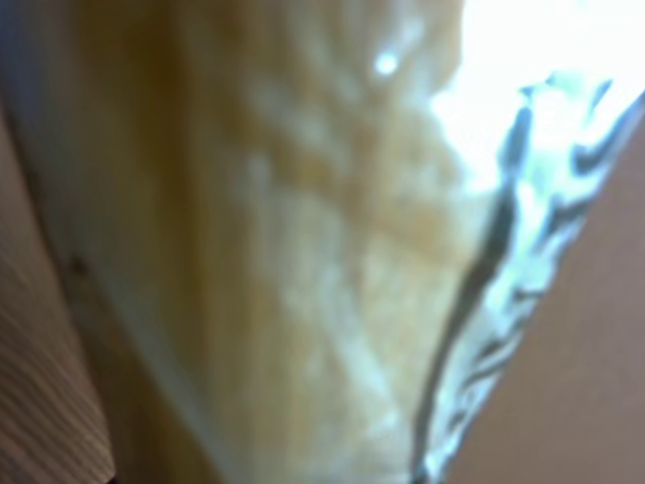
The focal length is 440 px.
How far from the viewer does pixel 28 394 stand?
0.501 feet

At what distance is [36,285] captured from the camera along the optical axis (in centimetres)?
15.8

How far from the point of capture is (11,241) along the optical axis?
14.6cm

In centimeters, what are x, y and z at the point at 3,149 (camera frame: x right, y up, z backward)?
(-11.2, 3.2, -14.2)

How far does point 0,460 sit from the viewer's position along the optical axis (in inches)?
5.47

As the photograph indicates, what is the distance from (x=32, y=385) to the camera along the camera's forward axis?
15.4 centimetres

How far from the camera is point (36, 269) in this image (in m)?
0.158

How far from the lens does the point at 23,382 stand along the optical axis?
0.491 ft

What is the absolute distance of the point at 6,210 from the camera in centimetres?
14.3

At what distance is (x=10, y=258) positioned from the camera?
5.71 inches
